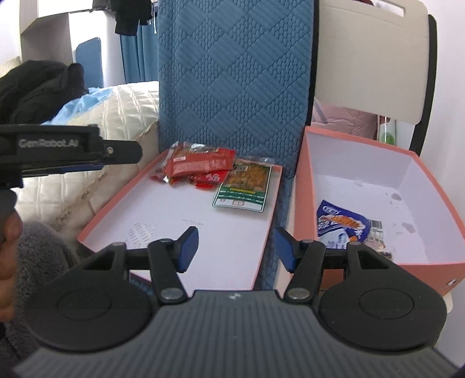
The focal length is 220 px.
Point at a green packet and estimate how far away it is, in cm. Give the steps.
Location: (244, 188)
Edges: (223, 182), (268, 189)
Span in the image = sqrt((268 - 223)^2 + (189 - 182)^2) = 46 px
True span ≈ 9.5 cm
Depth = focal length * true span / span in the image = 220 * 9.5 / 46 = 45.4 cm
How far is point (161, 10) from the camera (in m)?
0.369
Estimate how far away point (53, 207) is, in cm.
25.9
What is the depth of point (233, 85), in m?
0.432
